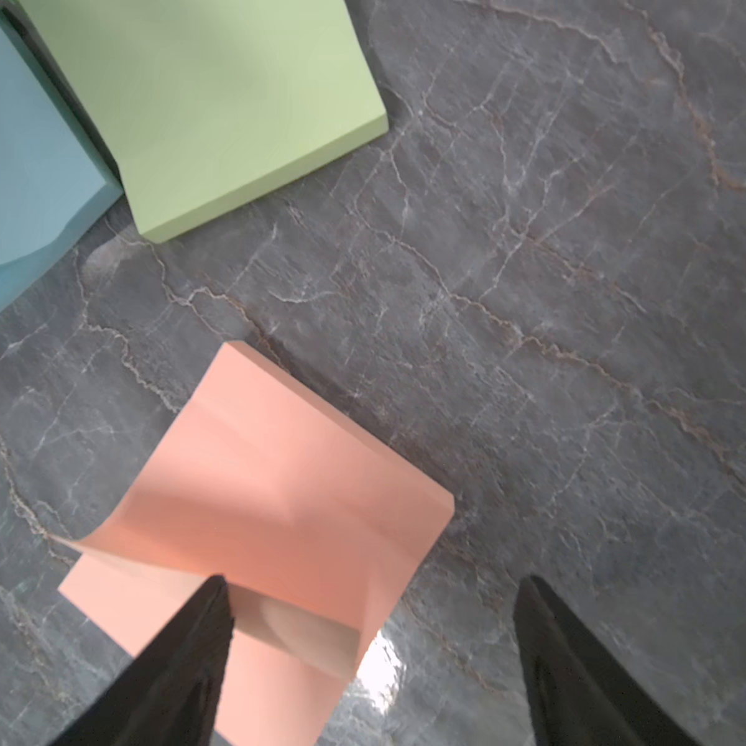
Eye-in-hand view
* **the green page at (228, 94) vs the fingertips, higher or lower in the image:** Higher.
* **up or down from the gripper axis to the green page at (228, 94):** Up.
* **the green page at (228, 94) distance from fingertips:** 129 mm.
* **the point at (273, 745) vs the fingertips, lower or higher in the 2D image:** Lower.
